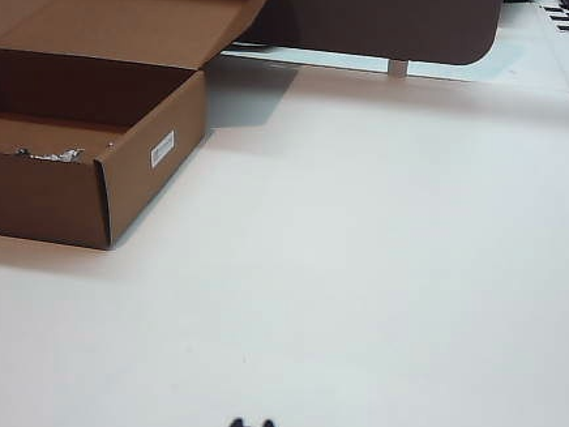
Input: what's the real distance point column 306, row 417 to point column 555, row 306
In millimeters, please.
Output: ~172 millimeters
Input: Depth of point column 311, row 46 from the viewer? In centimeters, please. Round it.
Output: ~70 centimeters
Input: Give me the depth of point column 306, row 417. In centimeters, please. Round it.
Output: ~28 centimeters
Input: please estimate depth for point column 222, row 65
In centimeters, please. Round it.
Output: ~71 centimeters
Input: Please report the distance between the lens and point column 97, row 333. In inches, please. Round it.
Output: ~13 inches
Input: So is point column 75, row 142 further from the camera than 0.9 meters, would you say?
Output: no
